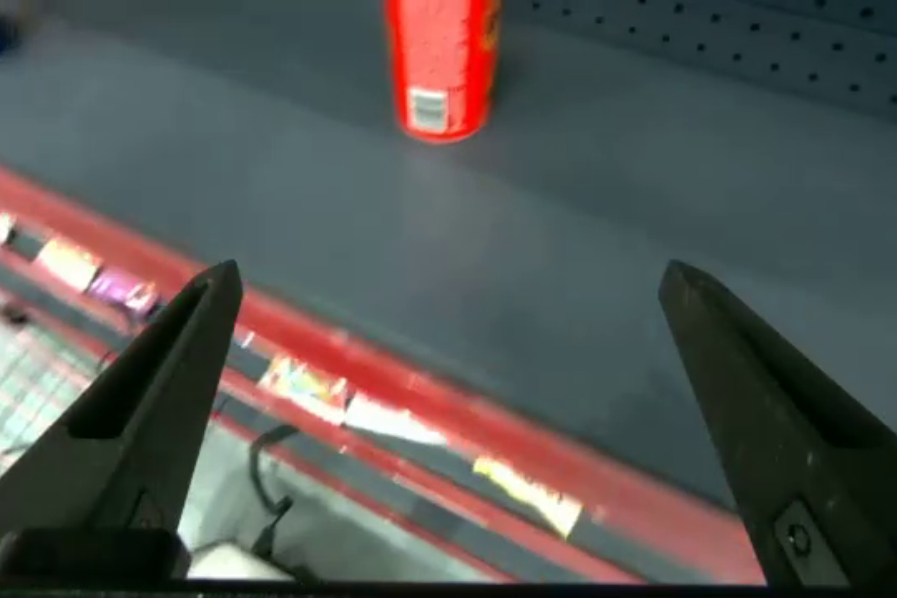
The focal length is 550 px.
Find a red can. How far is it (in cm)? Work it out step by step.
Location: (444, 63)
Edge pixels: (394, 71), (494, 71)
Size in pixels = 494 - 394 = 100 px
Real size ≈ 6.1 cm
Distance = focal length * real size / size in pixels = 550 * 6.1 / 100 = 33.5 cm
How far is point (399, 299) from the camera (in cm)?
32.3
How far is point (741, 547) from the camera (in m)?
0.269
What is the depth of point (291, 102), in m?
0.399
